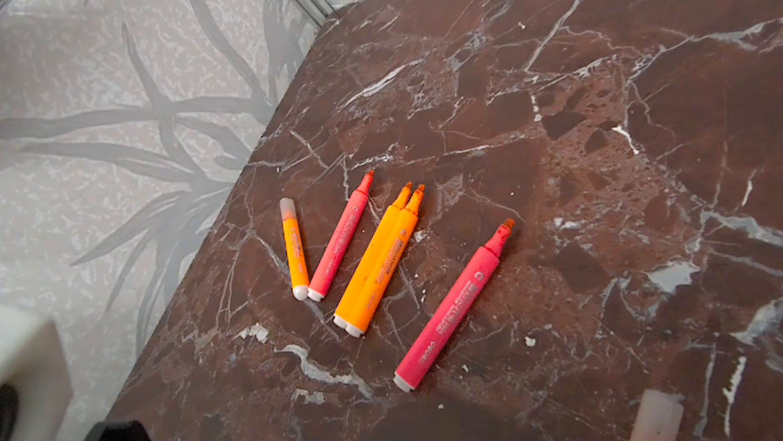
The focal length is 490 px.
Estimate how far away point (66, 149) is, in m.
0.610
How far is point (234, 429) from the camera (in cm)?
40.7
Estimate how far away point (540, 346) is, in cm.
26.9
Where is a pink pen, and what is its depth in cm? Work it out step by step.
Pixel: (480, 268)
Edge pixels: (400, 388), (512, 219)
Span in pixels = sqrt((512 - 400)^2 + (388 - 219)^2) = 203 px
True span: about 12.2 cm
Distance = focal length * true span / span in pixels = 490 * 12.2 / 203 = 29.4 cm
